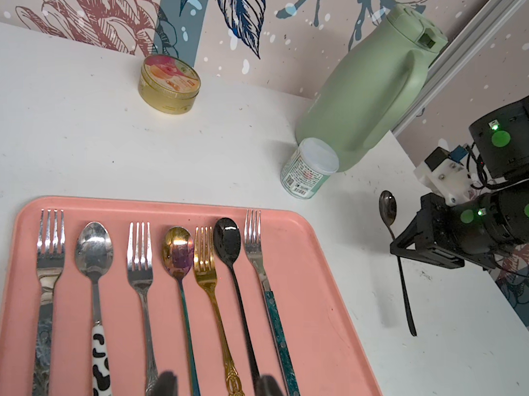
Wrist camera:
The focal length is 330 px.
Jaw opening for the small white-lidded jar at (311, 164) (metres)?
0.060
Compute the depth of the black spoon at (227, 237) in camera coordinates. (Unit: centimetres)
40.4
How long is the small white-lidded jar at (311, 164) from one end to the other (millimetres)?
94
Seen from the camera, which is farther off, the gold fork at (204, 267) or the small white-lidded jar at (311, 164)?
small white-lidded jar
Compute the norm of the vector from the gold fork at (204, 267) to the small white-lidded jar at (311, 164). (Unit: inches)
8.8
